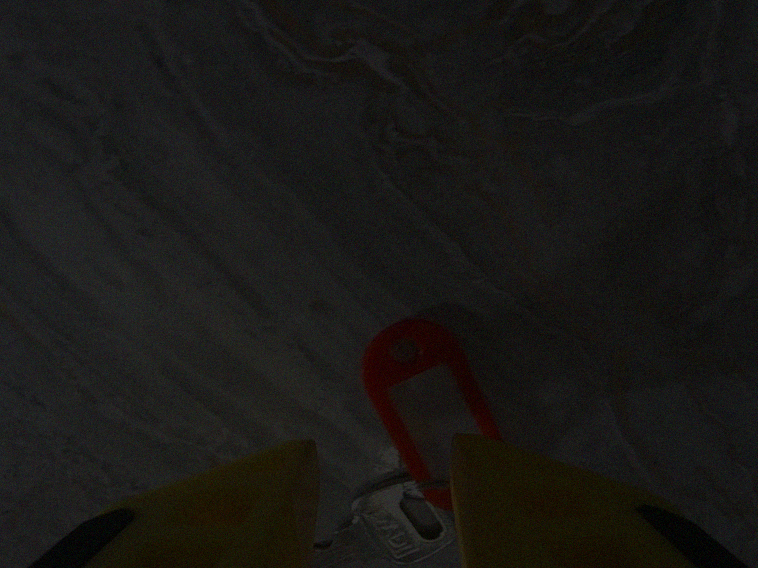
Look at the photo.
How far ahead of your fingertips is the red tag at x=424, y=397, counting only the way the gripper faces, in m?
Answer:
0.010 m
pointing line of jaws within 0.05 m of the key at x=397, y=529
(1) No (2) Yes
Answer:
(2) Yes
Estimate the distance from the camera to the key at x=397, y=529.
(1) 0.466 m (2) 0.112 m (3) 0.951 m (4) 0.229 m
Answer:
(2) 0.112 m
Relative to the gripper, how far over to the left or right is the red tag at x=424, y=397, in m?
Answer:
0.008 m to the right
